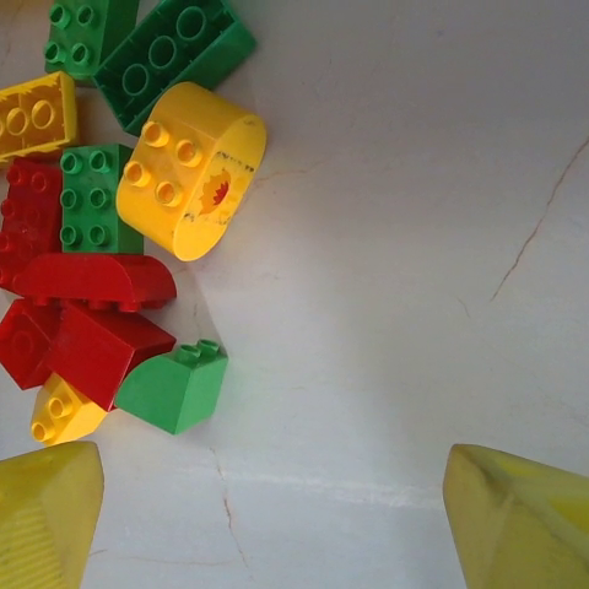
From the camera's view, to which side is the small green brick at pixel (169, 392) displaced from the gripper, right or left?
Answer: Left
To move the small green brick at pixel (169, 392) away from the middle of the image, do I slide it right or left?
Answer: Left
